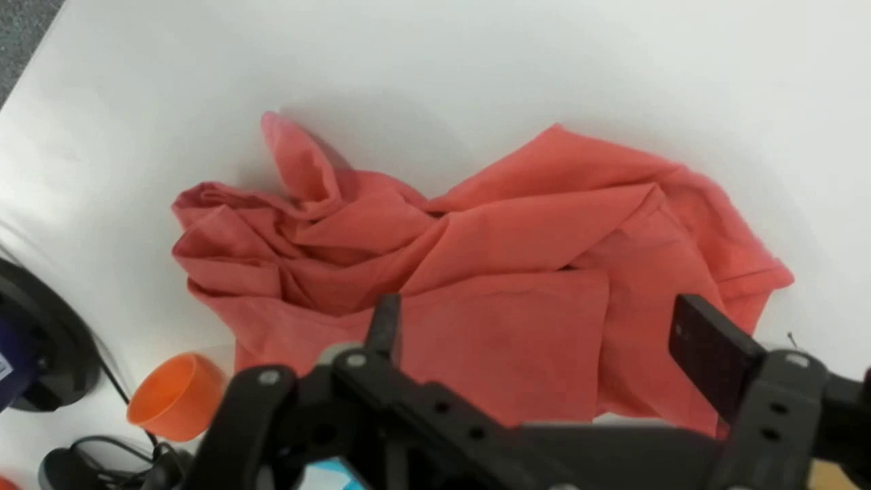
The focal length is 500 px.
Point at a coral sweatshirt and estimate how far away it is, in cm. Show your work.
Location: (518, 235)
Opposite edges: (173, 255), (781, 289)
Size in the image = sqrt((781 - 173)^2 + (289 - 255)^2) = 609 px
True size: about 32.8 cm
Depth = focal length * true size / size in the image = 500 * 32.8 / 609 = 26.9 cm
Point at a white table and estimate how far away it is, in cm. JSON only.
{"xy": [435, 62], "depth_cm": 24.5}
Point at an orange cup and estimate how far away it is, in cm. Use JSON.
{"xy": [175, 395], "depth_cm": 37.3}
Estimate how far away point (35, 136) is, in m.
0.307
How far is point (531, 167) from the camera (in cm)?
25.3
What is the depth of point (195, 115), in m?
0.282
